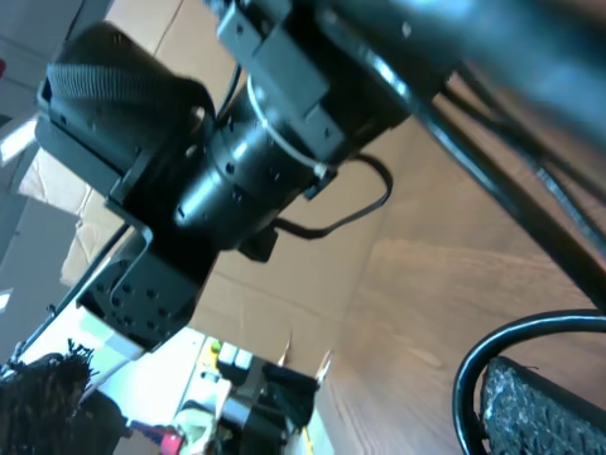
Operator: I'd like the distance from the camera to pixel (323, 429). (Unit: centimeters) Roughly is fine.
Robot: 88
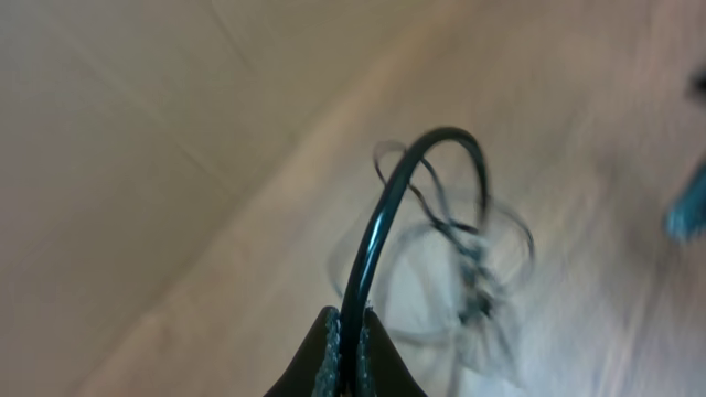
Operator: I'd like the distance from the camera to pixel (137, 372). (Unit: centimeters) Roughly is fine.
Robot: 53
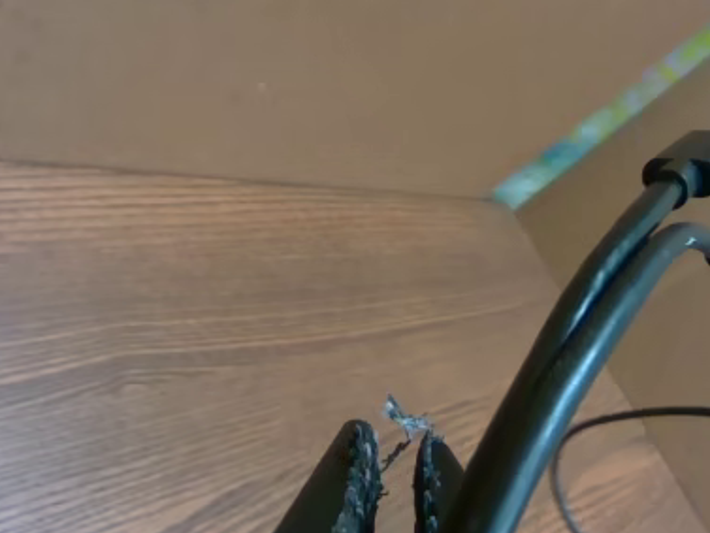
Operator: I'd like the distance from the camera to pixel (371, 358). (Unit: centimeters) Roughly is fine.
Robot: 55
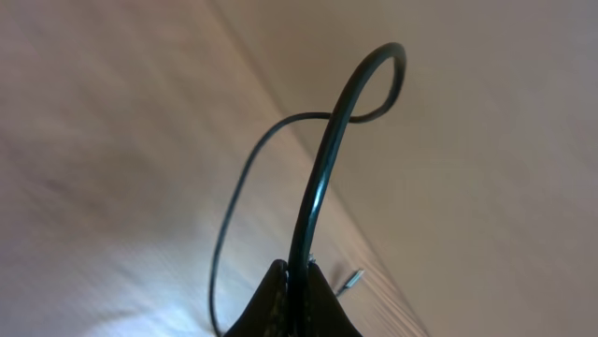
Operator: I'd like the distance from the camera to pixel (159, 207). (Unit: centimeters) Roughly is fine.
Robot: 32
